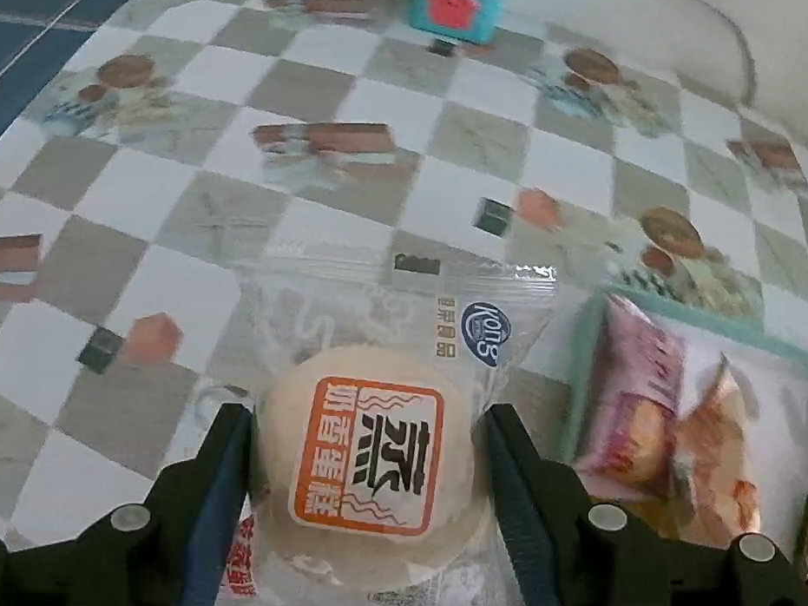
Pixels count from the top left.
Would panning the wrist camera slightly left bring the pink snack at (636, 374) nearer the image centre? no
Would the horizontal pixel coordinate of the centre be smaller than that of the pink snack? yes
